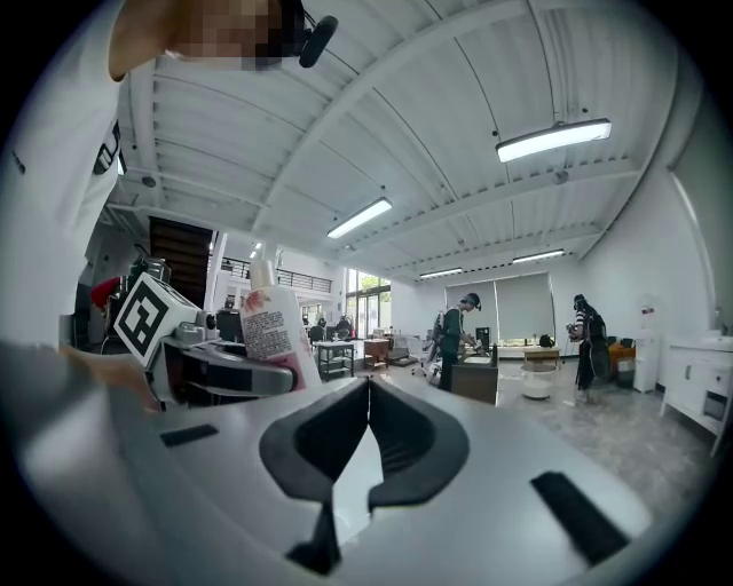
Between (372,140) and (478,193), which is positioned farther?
(478,193)

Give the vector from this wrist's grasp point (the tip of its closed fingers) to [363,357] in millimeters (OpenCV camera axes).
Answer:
(-157, 1713, 4473)

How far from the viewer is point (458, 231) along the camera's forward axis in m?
3.020

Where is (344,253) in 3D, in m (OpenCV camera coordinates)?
(-0.588, -0.921, 3.924)

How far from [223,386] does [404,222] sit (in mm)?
3039

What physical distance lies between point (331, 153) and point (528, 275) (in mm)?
5825

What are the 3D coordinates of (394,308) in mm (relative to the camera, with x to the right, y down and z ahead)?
(885, 541, 6095)

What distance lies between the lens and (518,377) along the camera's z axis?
2881 mm

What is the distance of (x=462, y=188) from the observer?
6.320 feet

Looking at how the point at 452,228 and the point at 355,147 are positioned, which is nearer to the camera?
the point at 355,147

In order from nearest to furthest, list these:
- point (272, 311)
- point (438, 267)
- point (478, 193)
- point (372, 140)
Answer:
point (272, 311) → point (372, 140) → point (478, 193) → point (438, 267)

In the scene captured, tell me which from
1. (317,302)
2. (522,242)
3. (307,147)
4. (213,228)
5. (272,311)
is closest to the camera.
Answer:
(272,311)

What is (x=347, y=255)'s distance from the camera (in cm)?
386.1

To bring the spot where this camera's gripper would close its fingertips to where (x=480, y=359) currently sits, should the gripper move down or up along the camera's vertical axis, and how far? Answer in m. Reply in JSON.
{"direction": "down", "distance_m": 0.766}

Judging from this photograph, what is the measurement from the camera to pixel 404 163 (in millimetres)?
1651

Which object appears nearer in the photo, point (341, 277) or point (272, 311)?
point (272, 311)

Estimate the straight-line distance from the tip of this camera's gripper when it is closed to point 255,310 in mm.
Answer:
117

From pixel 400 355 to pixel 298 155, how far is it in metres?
5.566

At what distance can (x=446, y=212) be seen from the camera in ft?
7.483

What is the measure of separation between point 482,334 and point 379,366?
124.71 inches

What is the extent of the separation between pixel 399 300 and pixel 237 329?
4.885m

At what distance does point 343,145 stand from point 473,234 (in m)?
2.866

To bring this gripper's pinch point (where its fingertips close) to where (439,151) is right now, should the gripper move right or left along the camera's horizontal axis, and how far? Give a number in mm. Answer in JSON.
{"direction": "right", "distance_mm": 735}

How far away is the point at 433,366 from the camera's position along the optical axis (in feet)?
11.021

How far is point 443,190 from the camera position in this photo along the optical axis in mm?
2017

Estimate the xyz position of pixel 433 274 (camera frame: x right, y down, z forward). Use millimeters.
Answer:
(1776, -534, 4646)

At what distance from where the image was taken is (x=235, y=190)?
188.2cm
